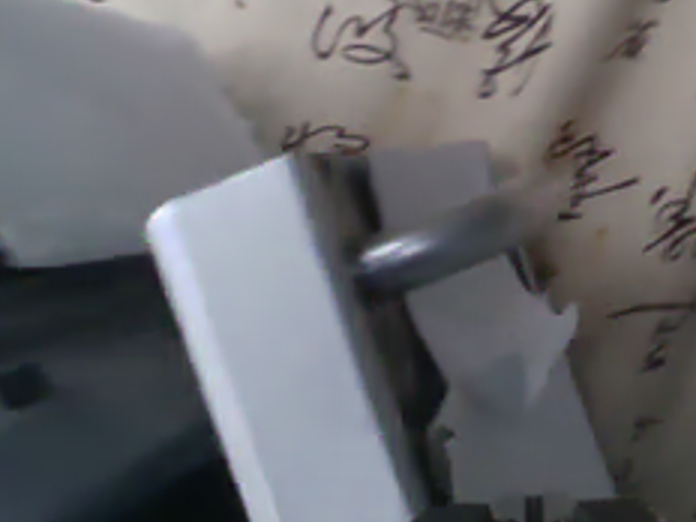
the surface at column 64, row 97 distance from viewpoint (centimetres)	34.2
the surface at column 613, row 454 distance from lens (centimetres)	49.1
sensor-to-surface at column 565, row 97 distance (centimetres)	48.3
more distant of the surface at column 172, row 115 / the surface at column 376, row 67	surface at column 376, row 67
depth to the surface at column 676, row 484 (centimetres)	49.0
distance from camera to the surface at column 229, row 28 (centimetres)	51.4
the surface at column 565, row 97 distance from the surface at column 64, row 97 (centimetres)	20.4
